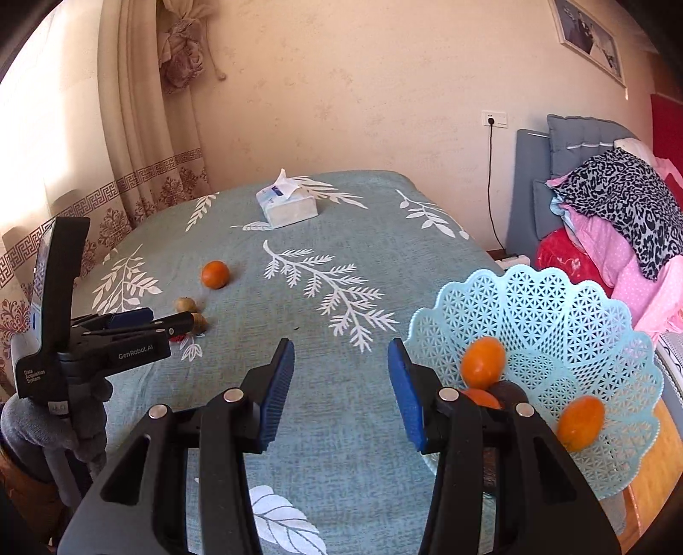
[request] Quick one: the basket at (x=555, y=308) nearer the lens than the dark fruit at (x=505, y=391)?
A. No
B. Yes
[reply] A
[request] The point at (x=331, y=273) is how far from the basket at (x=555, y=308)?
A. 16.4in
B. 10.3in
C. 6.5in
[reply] B
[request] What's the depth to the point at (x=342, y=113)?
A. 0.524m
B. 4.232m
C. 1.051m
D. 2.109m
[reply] C
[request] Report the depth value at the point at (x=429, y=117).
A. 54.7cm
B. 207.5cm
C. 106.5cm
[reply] C
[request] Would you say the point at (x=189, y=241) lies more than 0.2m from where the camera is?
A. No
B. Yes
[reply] B
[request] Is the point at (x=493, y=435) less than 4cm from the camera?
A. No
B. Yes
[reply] A
